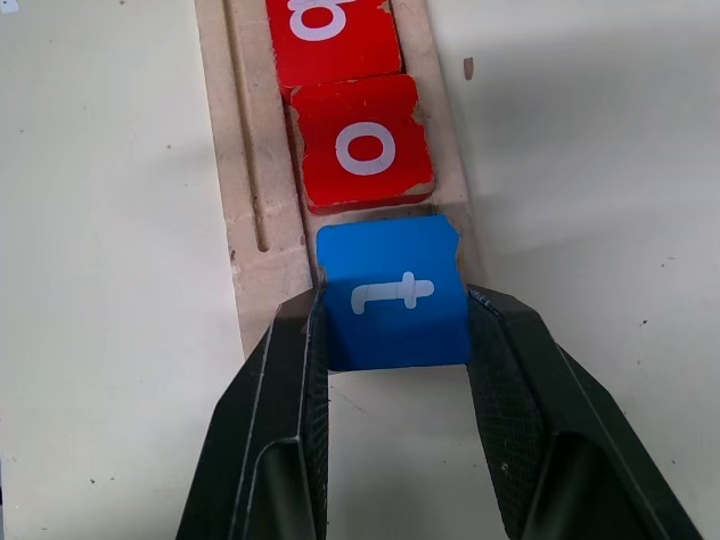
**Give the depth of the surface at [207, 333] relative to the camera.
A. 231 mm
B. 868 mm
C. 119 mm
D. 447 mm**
C

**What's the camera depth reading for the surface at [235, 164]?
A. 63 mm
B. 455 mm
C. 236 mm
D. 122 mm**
D

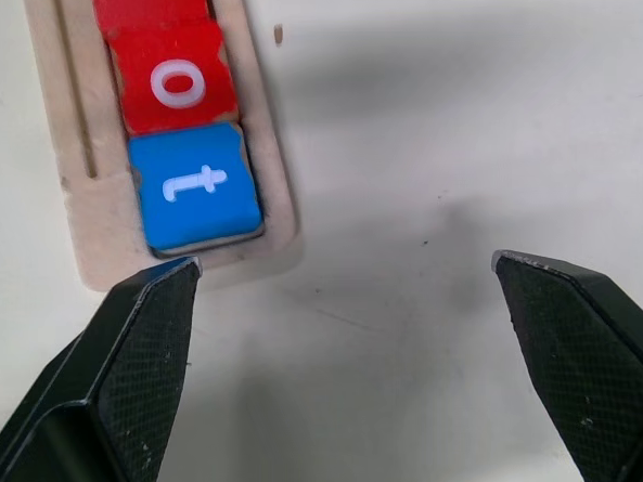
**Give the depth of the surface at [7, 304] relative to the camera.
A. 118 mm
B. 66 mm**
A

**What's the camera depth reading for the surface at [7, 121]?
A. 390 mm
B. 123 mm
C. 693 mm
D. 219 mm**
B

